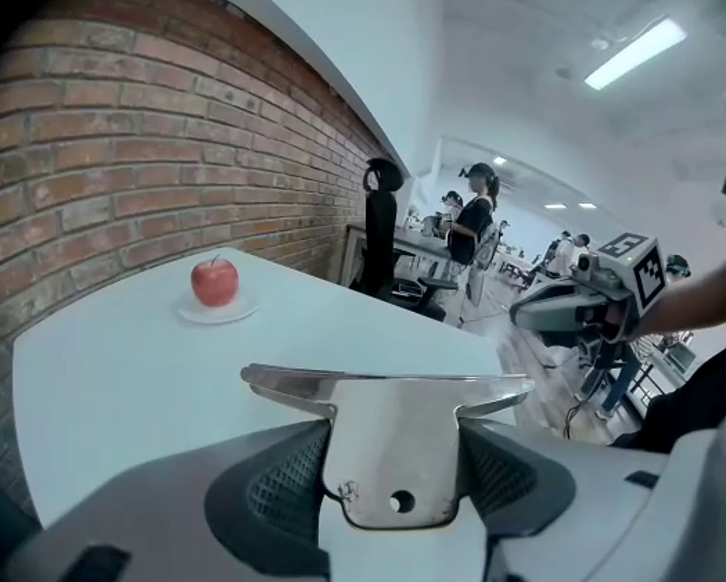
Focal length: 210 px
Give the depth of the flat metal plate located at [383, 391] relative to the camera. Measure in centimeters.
9.2 centimetres
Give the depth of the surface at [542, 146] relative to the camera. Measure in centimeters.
194.3 centimetres
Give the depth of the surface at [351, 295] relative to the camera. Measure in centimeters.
48.6 centimetres
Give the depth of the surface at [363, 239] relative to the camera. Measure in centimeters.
169.3 centimetres
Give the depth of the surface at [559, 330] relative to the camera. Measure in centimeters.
16.4 centimetres
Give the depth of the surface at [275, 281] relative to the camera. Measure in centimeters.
47.5 centimetres
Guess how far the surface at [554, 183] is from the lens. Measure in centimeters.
227.1 centimetres
